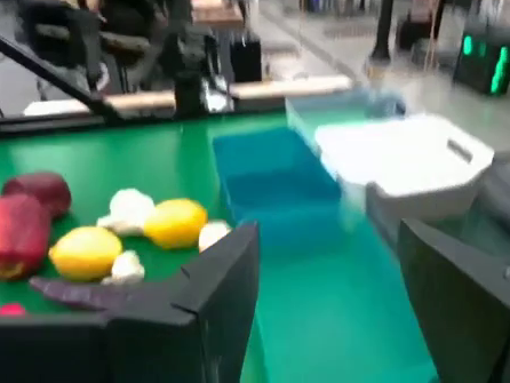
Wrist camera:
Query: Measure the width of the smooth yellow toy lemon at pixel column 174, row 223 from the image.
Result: 5.6cm
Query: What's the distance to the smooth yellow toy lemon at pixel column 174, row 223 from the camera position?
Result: 40.7cm
